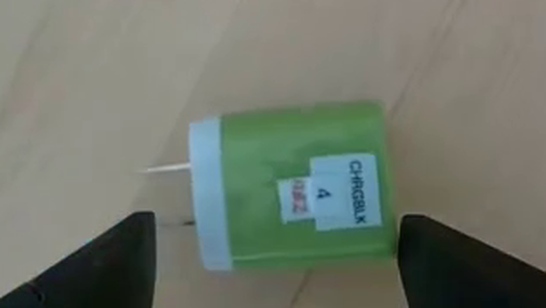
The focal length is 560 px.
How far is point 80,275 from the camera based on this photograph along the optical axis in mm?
73

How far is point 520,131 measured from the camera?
5.30 inches

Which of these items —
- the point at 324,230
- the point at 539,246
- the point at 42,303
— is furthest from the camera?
the point at 539,246

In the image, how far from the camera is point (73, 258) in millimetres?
79

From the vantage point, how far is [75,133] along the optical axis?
14.3cm

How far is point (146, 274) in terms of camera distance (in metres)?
0.105

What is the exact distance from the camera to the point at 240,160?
4.16 inches

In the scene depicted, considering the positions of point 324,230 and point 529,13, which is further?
point 529,13

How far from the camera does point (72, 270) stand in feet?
0.243

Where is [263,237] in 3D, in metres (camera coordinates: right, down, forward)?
(-0.002, 0.015, 0.106)

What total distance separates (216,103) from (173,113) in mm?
11

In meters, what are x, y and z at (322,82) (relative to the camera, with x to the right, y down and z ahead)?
(0.011, -0.017, 0.138)

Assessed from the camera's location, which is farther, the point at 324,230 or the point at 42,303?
the point at 324,230

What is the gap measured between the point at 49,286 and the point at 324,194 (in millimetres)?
52

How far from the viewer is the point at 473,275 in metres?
0.080

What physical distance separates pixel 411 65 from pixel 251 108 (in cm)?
3.9

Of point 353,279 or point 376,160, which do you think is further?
point 353,279

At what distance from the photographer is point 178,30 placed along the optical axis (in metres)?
0.142

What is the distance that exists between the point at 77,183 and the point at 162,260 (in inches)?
1.18

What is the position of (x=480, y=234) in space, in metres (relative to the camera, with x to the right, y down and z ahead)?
(0.047, 0.018, 0.135)

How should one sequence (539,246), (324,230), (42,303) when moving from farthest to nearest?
(539,246)
(324,230)
(42,303)

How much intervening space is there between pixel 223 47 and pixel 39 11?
52 mm

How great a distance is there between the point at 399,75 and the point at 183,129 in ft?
0.176
